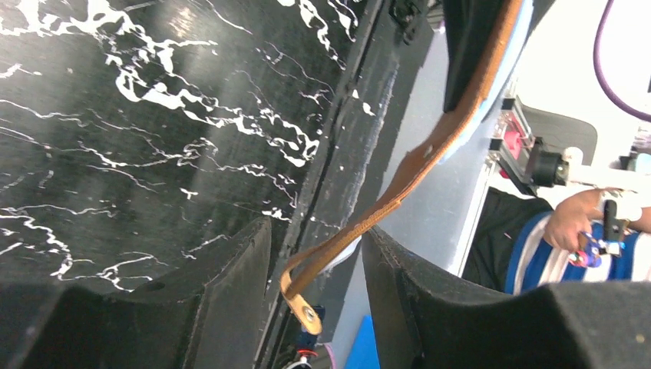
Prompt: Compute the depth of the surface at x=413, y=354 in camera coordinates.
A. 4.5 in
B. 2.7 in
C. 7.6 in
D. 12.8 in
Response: B

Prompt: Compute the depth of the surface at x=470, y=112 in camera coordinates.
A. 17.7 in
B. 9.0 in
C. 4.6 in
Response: C

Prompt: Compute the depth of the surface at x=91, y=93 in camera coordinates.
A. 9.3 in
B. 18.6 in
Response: A

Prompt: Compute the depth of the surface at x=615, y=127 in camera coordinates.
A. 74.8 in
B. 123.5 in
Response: A

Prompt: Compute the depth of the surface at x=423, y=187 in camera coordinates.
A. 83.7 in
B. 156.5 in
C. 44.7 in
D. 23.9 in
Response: D

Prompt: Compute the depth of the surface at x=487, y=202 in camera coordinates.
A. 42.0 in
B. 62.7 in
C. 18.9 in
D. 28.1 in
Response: A

